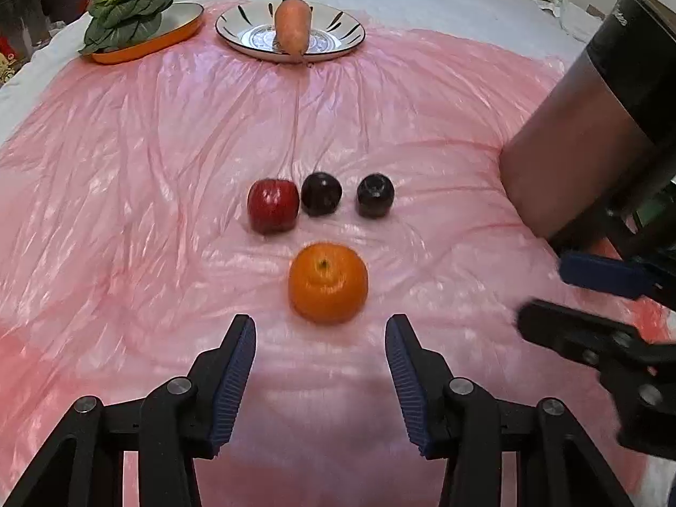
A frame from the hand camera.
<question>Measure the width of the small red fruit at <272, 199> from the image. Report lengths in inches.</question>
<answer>1.3 in.</answer>
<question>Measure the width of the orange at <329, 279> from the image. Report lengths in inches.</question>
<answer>1.6 in.</answer>
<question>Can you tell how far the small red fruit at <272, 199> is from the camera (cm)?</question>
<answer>19.8 cm.</answer>
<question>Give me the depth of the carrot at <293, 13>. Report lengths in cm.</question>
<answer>32.7 cm.</answer>
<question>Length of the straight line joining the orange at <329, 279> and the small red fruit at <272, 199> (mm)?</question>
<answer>64 mm.</answer>
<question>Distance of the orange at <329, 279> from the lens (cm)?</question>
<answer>16.5 cm.</answer>
